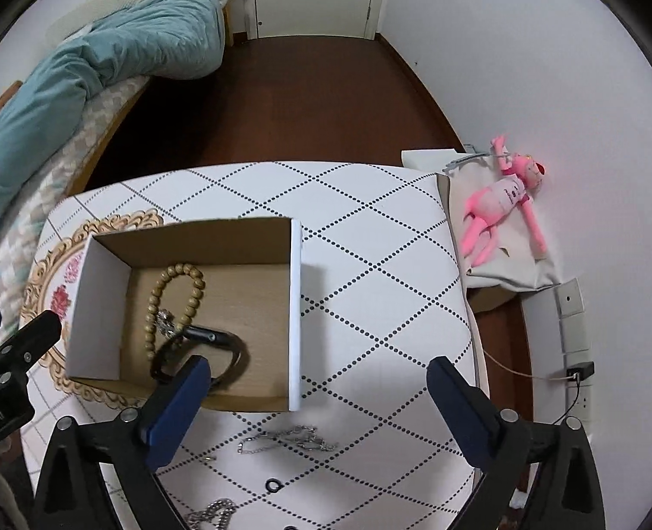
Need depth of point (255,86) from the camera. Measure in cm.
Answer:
104.8 cm
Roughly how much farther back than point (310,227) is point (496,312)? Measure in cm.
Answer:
43.7 cm
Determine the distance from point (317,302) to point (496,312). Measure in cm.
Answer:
71.4 cm
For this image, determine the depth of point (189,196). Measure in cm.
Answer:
25.5 cm
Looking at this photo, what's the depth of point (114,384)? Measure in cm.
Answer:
14.7 cm
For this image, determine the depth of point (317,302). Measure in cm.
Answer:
22.2 cm
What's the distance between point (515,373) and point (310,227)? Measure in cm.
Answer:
77.7 cm
